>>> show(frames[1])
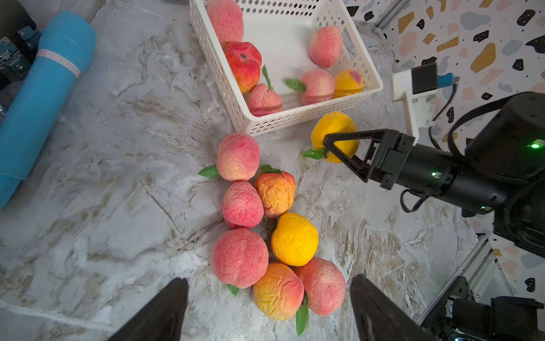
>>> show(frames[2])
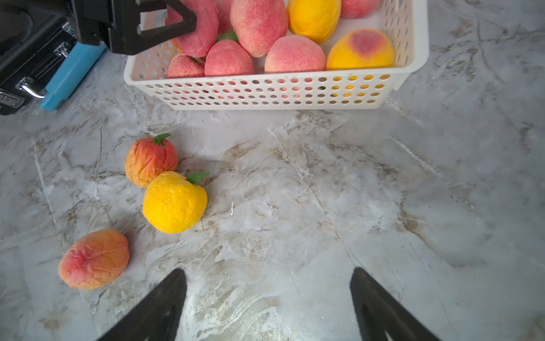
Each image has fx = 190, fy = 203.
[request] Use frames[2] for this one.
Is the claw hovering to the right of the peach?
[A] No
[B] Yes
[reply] B
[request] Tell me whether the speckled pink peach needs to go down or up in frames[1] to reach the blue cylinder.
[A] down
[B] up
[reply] B
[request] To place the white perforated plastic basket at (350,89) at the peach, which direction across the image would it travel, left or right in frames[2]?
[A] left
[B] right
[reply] A
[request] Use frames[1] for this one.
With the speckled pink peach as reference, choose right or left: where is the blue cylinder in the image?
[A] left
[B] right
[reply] A
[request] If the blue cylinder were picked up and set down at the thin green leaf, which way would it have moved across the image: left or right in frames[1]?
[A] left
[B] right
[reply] B
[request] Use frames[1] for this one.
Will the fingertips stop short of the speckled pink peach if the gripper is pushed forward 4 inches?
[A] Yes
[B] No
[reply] A
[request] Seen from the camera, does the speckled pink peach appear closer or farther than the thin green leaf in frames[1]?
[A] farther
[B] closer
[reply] B
